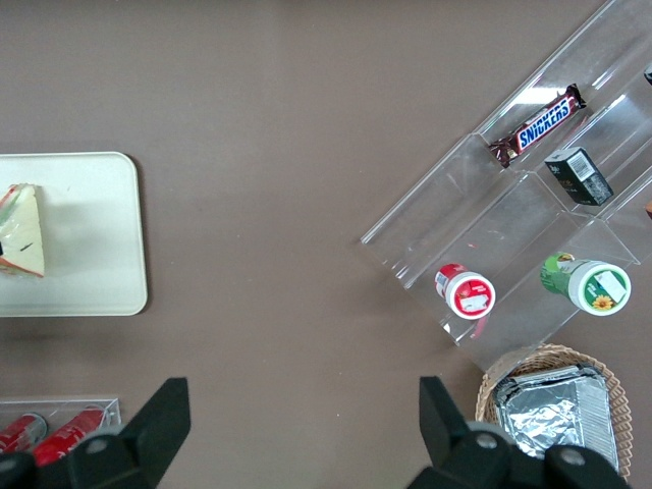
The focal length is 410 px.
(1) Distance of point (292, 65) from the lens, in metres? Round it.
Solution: approx. 0.58 m
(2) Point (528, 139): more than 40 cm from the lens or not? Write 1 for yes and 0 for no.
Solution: 1
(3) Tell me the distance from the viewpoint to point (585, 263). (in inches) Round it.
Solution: approx. 16 in
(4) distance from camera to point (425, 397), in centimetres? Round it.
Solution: approx. 13 cm
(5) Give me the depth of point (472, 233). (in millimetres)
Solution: approx. 608 mm
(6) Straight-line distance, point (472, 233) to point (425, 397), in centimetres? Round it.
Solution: approx. 51 cm
